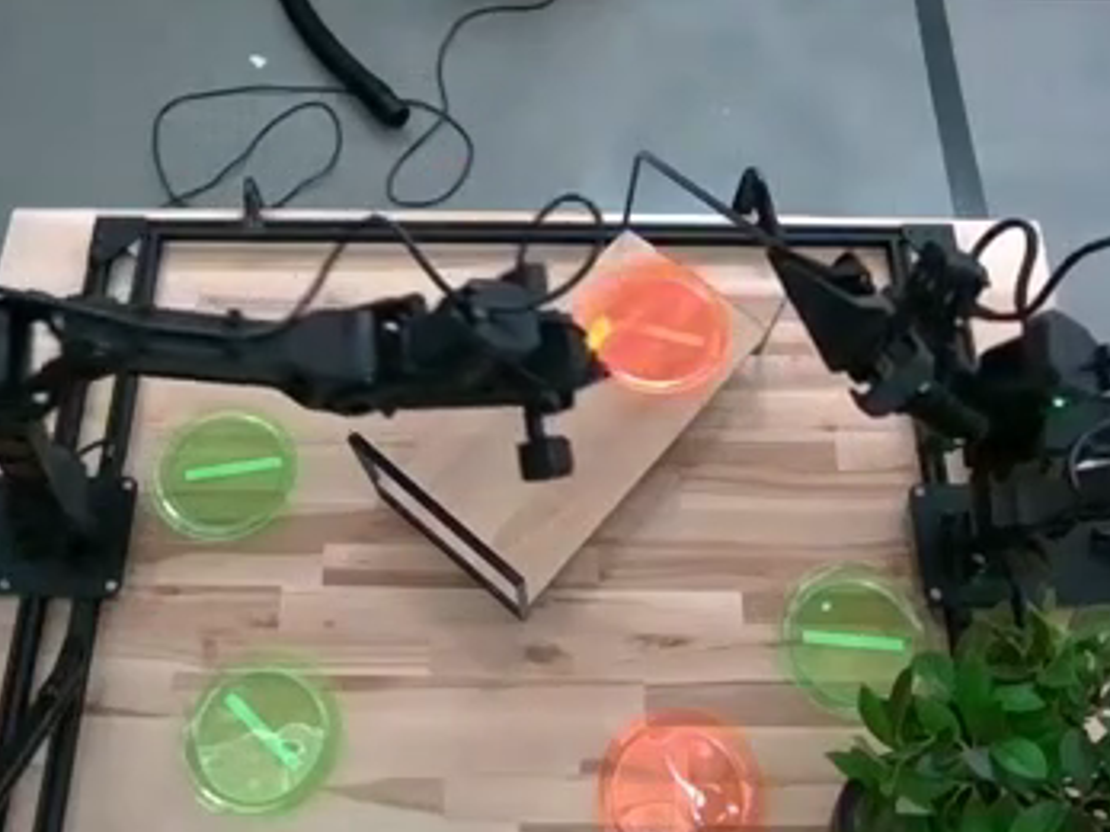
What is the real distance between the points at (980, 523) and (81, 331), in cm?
76.6
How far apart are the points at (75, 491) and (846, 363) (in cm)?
65.8
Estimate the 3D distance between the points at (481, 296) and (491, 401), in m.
0.117
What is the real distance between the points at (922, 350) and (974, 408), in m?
0.126
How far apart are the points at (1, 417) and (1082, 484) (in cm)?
86.1
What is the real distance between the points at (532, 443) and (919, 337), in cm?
32.1
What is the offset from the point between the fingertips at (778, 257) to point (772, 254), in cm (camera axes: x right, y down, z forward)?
-0.1, -0.4, 1.3
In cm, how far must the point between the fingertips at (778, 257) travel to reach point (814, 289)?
3.5
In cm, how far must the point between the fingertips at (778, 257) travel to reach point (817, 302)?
4.2
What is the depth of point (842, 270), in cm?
74.0
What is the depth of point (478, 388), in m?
0.808
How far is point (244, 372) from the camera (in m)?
0.730
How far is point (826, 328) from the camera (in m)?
0.698
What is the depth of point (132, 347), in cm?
68.2
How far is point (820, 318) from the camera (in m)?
0.697
